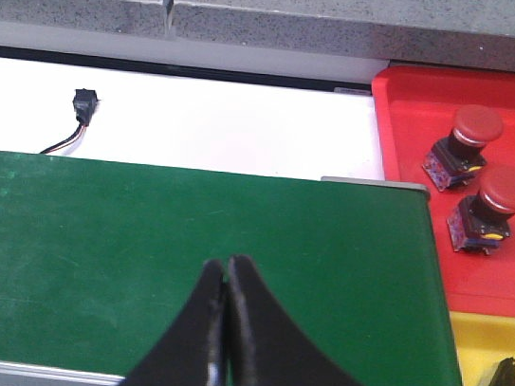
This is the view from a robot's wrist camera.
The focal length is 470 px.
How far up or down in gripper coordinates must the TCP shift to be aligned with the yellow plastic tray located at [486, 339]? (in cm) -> down 15.7
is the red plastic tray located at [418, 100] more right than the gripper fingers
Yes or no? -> yes
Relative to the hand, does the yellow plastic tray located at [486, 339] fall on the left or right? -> right
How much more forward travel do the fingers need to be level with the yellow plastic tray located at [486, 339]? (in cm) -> 17.0
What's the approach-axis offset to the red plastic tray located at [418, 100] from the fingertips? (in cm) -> 37.8
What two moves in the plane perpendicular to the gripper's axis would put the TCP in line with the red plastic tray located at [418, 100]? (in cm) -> right 19.5, down 3.3
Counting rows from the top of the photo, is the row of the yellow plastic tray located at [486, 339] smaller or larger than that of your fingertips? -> larger
